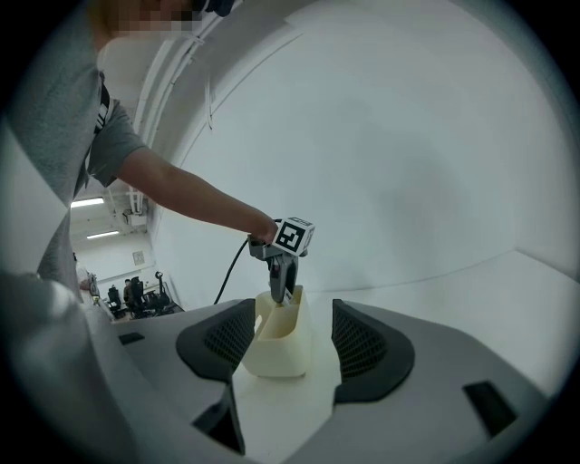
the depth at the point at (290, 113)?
50.6 cm

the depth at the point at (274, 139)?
57.2 cm

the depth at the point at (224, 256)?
93.0 cm

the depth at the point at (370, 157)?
38.9 cm

